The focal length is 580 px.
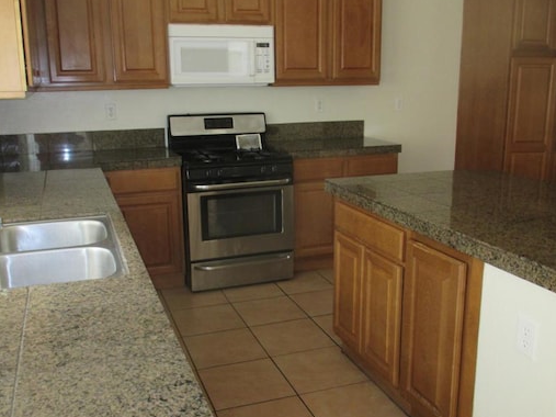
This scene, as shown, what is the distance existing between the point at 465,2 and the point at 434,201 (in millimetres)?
3172

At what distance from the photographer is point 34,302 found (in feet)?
4.69

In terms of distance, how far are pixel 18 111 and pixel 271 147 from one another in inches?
69.9

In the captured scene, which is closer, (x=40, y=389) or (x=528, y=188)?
(x=40, y=389)

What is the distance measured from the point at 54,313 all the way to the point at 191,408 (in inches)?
21.9

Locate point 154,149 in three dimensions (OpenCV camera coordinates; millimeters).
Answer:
(-887, -419, 4196)

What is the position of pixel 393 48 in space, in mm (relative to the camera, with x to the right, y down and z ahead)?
(945, -1309, 4833)

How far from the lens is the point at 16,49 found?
255 cm

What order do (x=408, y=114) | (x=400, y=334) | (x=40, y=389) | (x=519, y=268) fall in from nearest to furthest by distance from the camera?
(x=40, y=389)
(x=519, y=268)
(x=400, y=334)
(x=408, y=114)

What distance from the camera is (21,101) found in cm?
396

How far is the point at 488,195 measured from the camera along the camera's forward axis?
248cm

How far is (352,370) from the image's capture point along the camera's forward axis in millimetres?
2860

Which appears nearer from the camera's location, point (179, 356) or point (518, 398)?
point (179, 356)

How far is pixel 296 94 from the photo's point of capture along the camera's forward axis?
4633 millimetres

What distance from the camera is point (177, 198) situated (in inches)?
153

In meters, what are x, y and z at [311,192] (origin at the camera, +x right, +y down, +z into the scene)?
(0.24, -0.11, 4.21)

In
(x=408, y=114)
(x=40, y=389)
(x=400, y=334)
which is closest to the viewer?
(x=40, y=389)

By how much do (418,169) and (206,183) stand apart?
2.15 meters

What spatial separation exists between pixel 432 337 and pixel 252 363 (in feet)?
3.66

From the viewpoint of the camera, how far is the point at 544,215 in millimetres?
2128

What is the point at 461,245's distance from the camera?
190 centimetres

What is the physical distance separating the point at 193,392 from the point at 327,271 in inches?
133

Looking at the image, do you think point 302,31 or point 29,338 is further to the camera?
point 302,31
